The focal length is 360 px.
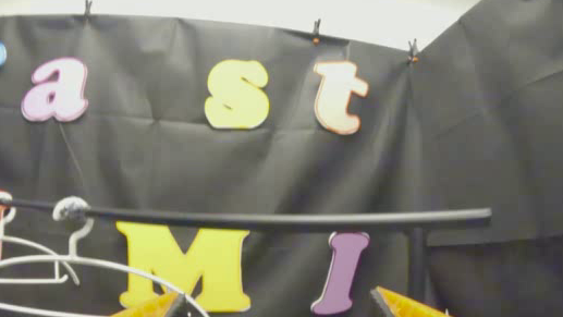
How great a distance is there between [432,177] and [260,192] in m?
0.57

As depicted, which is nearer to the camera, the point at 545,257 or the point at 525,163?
the point at 545,257

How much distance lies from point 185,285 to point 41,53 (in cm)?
89.3

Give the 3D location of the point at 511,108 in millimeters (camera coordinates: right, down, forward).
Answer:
(652, -161, 829)

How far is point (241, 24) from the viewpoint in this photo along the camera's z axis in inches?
45.09

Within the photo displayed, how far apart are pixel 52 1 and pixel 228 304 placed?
1.88 m

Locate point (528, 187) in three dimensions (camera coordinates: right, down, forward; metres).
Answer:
(0.638, 0.085, 0.736)

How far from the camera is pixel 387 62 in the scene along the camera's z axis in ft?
4.19

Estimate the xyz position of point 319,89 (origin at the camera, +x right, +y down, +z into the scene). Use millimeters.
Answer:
(123, -250, 1102)

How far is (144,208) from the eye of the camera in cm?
81.5

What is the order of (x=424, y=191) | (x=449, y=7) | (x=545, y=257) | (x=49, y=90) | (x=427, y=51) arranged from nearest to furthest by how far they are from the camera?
(x=545, y=257)
(x=49, y=90)
(x=424, y=191)
(x=427, y=51)
(x=449, y=7)

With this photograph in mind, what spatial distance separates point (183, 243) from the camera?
31.71 inches

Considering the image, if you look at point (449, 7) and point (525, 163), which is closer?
point (525, 163)

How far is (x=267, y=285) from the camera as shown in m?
0.84

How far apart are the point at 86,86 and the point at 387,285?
3.609 ft

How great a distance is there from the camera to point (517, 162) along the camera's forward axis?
78.3 centimetres

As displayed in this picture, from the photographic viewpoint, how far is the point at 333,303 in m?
0.88

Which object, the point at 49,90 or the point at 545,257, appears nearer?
the point at 545,257

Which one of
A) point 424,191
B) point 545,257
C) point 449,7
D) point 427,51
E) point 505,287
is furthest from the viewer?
point 449,7

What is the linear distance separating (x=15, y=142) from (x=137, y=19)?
598mm

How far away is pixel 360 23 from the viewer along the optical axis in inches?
64.18

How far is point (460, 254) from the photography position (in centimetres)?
89.6

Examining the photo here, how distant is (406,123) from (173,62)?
81.3 cm
